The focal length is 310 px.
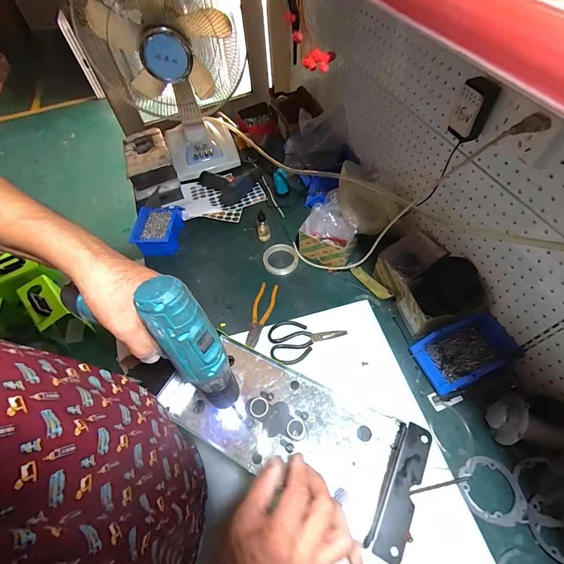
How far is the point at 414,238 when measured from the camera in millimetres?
803

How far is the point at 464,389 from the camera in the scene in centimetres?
64.3

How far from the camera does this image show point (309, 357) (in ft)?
2.362

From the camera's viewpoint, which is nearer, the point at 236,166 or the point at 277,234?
the point at 277,234

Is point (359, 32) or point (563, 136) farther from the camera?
point (359, 32)

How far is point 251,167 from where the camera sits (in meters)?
1.103

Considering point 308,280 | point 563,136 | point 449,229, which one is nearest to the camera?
point 563,136

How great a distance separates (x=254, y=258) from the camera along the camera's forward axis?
90.2 cm

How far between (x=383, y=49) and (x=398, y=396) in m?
0.815

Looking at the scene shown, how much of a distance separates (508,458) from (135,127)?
170.3cm

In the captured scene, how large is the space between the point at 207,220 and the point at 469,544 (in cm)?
96.5

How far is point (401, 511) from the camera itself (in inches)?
12.57

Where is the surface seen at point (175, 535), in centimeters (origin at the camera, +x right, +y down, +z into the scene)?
(-10.2, 24.3, 29.6)

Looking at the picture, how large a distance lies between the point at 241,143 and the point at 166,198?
1.237 ft

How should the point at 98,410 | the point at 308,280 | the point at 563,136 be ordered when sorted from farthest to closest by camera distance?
the point at 308,280
the point at 563,136
the point at 98,410

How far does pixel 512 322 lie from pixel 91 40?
1435mm

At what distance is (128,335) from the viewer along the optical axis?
297 mm

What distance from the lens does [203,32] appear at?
0.792 m

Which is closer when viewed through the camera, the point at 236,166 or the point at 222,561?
the point at 222,561

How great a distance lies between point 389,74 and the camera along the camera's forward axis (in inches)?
30.08

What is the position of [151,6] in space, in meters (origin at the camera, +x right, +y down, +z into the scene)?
(-0.342, -0.724, 0.809)

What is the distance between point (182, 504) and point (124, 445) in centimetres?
10.6

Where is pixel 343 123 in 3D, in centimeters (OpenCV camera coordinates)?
(20.9, -54.3, 105.1)
